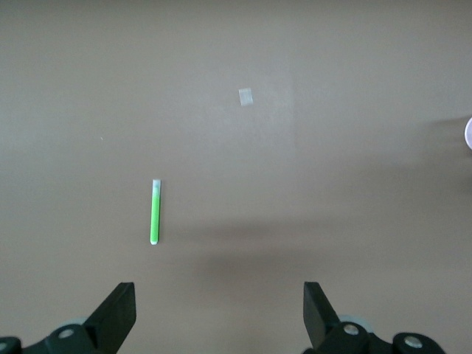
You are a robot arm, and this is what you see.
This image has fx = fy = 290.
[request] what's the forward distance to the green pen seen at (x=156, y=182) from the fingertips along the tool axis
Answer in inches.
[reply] Around 16.5 in.
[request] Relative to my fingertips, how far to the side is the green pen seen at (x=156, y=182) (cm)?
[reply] Left: 15.6 cm.
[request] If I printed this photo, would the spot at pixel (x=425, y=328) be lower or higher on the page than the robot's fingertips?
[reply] Lower.
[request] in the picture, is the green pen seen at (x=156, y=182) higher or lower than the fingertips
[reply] Higher.
